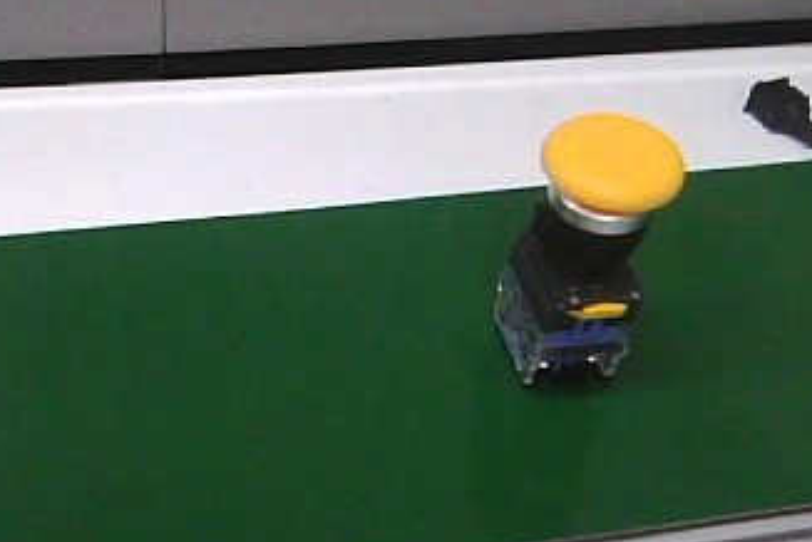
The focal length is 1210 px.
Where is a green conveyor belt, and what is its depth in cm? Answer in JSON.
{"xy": [8, 428], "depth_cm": 35.3}
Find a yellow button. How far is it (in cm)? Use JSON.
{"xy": [617, 165], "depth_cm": 32.5}
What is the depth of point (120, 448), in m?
0.350
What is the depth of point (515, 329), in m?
0.372
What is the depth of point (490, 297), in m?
0.399
